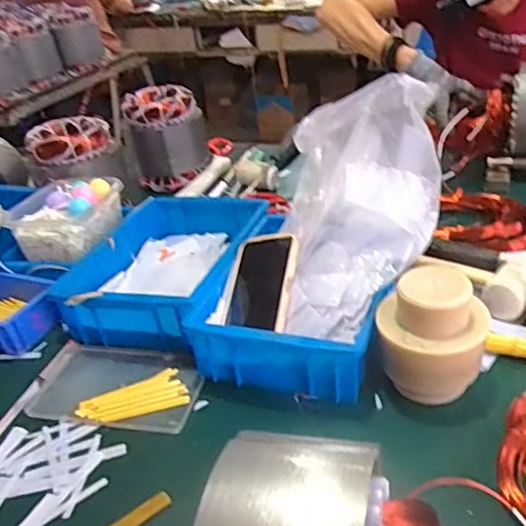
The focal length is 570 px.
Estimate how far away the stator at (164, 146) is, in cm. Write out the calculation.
Opposite edges: (166, 84), (166, 194)
Real span ≈ 21.4 cm
Span in pixels = 194 - 84 = 110 px
Distance = focal length * real span / span in pixels = 570 * 21.4 / 110 = 110.9 cm
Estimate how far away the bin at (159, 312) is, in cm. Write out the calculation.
Opposite edges: (67, 331), (267, 205)
Real span ≈ 32.0 cm
Span in pixels = sqrt((267 - 67)^2 + (331 - 205)^2) = 236 px
Distance = focal length * real span / span in pixels = 570 * 32.0 / 236 = 77.3 cm
